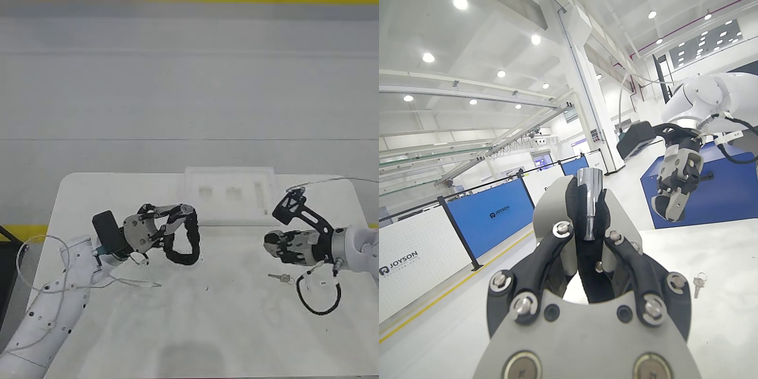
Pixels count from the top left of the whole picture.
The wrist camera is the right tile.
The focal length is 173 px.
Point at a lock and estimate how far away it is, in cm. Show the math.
Position in the image: (588, 201)
Endpoints: (589, 167), (589, 240)
Span in the image = 240 - 167 = 73 px
Real span ≈ 5.0 cm
Distance from the camera = focal length · real span / span in the image = 173 · 5.0 / 73 = 11.8 cm
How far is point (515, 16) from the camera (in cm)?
370.2
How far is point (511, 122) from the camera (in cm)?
639.7
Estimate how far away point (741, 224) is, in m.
0.548
